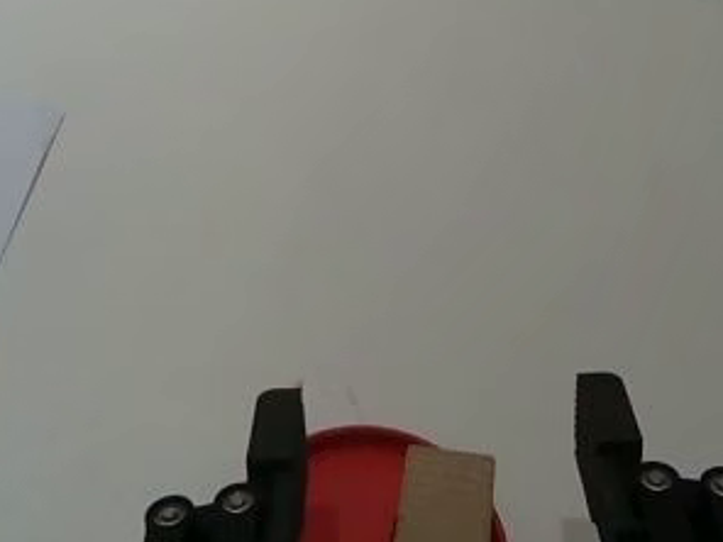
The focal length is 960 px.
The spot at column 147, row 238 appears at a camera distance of 12.1 inches.
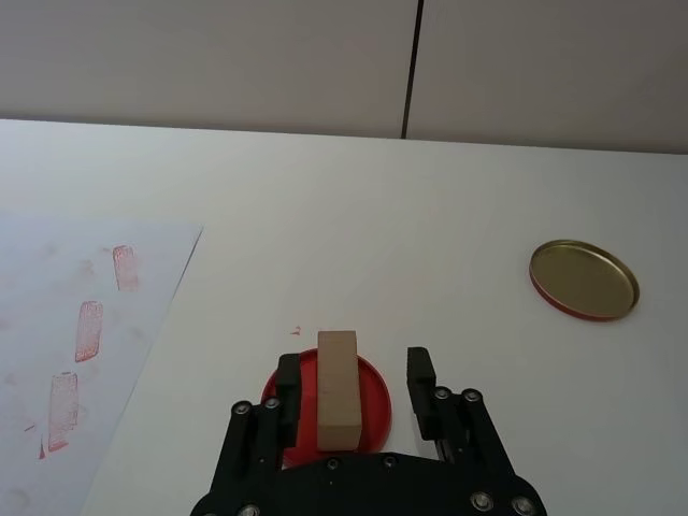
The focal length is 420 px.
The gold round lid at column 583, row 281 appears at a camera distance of 11.9 inches.
